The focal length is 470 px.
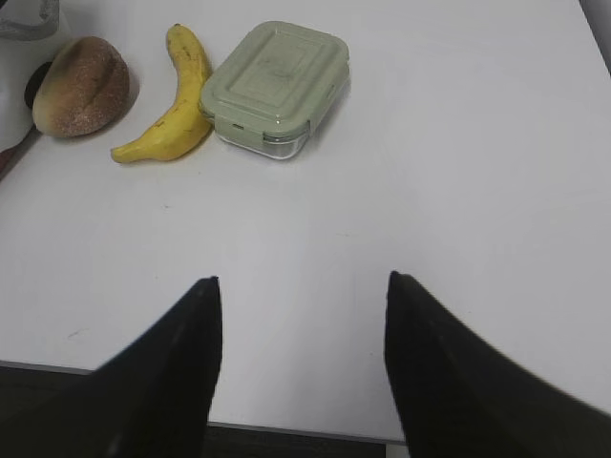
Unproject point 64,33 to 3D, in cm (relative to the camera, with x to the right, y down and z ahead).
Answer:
(-23.7, -17.3, 46.0)

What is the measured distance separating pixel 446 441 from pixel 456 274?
0.31 m

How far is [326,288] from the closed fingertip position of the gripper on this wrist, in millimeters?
250

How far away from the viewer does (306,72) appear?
1.386 feet

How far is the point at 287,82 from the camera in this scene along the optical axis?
0.41 m

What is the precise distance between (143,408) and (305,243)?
1.065ft

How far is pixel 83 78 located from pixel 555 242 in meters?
0.43

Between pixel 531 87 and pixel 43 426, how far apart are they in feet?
1.73

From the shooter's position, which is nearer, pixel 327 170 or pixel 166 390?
pixel 166 390

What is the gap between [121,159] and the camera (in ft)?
1.38

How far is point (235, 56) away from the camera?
0.43 metres

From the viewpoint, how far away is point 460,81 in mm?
495

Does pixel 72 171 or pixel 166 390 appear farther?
pixel 72 171

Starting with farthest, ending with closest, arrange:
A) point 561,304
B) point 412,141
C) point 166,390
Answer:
point 412,141, point 561,304, point 166,390

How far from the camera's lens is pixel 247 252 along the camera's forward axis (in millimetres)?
387

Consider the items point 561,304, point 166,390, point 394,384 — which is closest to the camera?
point 166,390

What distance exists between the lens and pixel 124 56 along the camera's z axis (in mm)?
524

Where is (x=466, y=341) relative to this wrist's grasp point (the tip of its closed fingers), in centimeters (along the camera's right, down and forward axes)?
(3.0, -0.2, -3.4)

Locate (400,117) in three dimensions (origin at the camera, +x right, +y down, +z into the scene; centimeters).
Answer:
(9.3, -9.4, 46.8)

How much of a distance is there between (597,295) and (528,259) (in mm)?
54

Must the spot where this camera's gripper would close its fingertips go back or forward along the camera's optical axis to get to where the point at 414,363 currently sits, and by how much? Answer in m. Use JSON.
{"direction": "back", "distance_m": 0.025}

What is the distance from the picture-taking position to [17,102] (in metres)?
0.42

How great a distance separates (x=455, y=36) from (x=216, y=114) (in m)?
0.30

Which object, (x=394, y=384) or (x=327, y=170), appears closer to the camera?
(x=394, y=384)

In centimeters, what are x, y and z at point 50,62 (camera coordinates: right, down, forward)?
(-24.0, -13.9, 44.0)

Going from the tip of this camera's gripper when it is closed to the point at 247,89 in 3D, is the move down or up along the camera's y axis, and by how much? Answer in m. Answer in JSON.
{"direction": "up", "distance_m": 0.133}

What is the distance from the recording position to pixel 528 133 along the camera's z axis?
1.486ft
